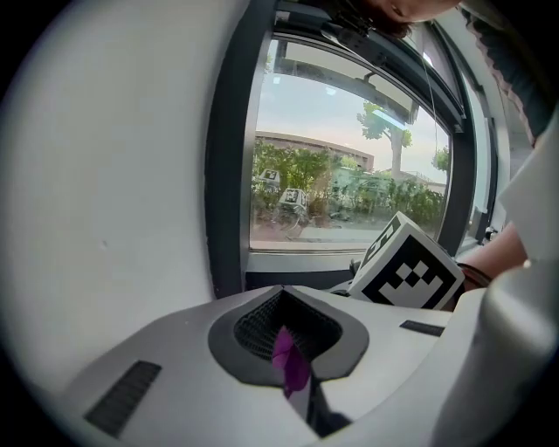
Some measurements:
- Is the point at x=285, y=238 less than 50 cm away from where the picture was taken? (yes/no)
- yes
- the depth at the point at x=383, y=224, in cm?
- 35.4 cm
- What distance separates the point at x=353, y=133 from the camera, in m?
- 0.269 m
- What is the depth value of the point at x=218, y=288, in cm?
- 17.7 cm
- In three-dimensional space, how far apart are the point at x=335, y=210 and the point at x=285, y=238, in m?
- 0.149 m
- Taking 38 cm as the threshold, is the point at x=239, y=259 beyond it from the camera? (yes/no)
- no
